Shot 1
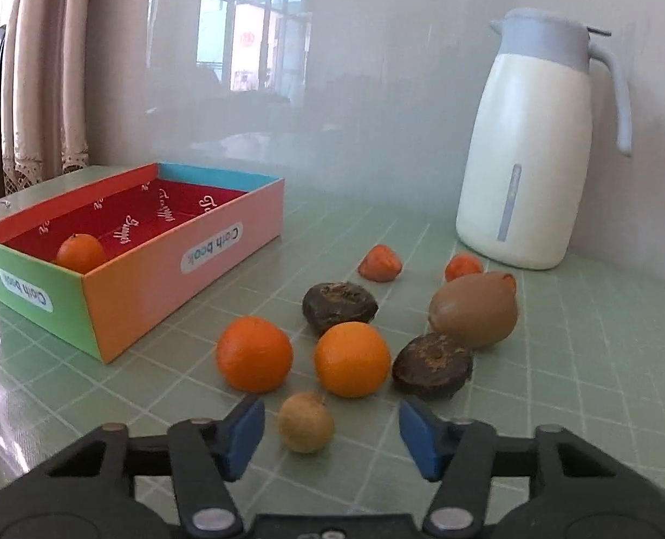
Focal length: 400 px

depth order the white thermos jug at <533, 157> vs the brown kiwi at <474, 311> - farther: the white thermos jug
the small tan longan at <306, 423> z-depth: 159 millimetres
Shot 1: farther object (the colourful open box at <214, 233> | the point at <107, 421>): the colourful open box at <214, 233>
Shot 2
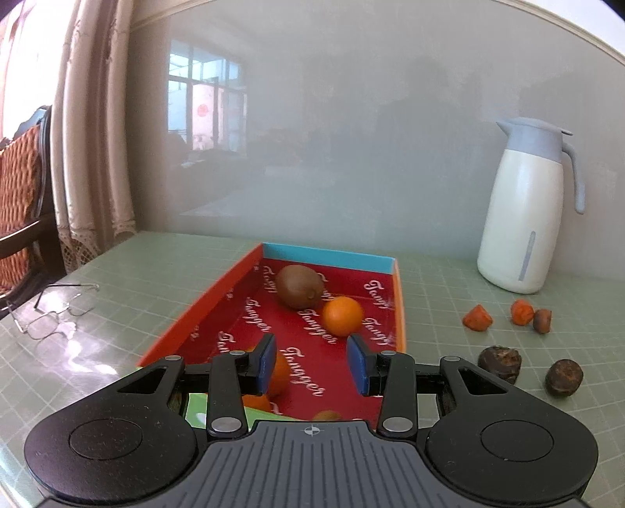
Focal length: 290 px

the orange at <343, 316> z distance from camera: 273 millimetres
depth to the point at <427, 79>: 384 millimetres
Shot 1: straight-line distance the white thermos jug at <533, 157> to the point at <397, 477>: 304 millimetres
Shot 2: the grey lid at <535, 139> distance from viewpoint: 288 millimetres
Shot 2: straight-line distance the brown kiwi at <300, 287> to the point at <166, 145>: 470 millimetres
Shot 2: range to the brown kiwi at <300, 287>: 307 millimetres
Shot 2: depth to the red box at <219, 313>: 266 millimetres
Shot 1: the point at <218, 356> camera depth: 192 millimetres
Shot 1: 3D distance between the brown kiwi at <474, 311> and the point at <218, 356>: 147 millimetres
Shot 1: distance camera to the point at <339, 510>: 139 millimetres
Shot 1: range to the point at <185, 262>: 255 millimetres
